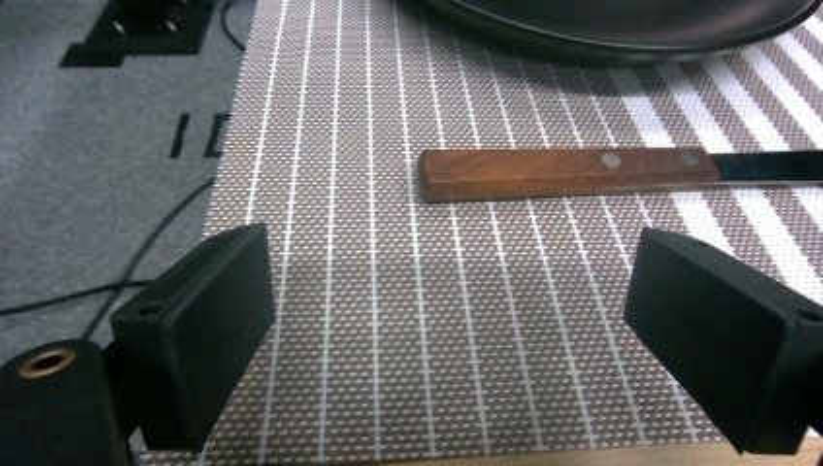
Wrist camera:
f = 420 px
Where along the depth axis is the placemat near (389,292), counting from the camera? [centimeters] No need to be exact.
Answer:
Roughly 12 centimeters.
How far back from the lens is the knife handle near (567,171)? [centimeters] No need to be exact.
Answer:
Roughly 14 centimeters.
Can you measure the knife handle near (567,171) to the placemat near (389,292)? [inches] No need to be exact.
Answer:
Roughly 3 inches.
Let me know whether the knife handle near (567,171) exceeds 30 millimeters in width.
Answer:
No.
